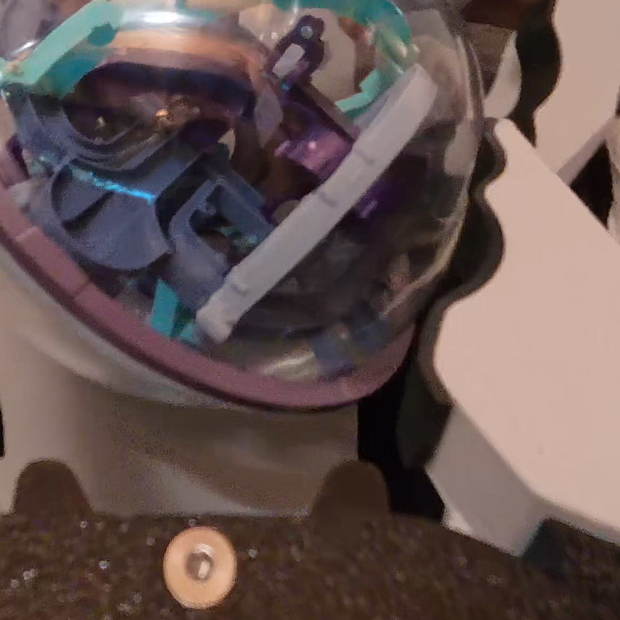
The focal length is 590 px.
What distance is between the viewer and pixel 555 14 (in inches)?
6.70

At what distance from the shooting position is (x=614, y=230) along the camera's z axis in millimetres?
375

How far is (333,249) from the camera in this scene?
4.76 inches

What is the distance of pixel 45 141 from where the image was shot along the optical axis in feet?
0.336

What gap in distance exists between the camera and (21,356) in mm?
206

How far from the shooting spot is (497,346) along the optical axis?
0.083 metres

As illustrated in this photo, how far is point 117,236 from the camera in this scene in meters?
0.106

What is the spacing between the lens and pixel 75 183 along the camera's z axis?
0.341 feet
